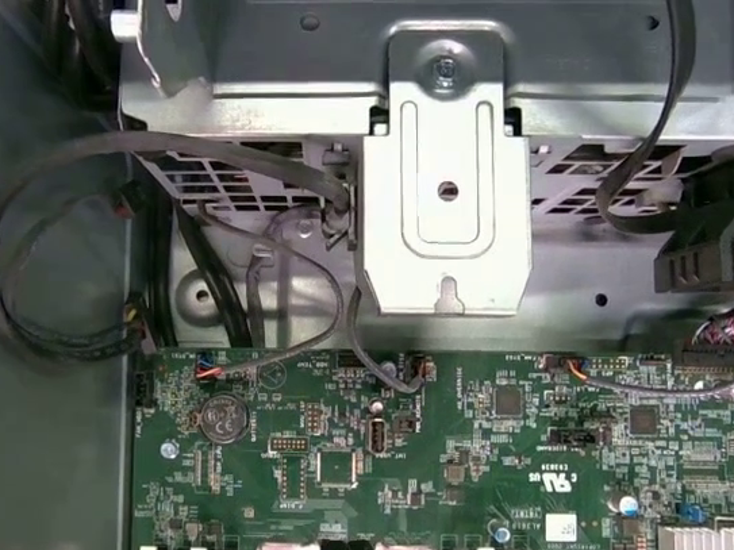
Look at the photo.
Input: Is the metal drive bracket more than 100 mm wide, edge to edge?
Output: nope
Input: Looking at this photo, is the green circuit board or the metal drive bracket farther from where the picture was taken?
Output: the green circuit board
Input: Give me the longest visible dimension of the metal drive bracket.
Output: 85 mm
